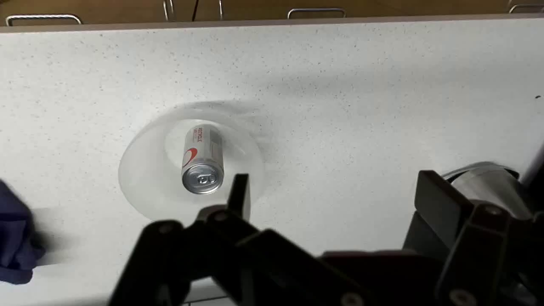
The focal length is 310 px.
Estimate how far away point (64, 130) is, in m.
0.454
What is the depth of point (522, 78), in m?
0.540
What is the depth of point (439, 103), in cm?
54.1
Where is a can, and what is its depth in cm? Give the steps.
Position in the image: (204, 155)
Edge pixels: (182, 159), (222, 159)
Apparent size = 222 - 182 = 40 px
True size ≈ 5.3 cm
Distance = focal length · true size / apparent size = 310 · 5.3 / 40 = 41.1 cm
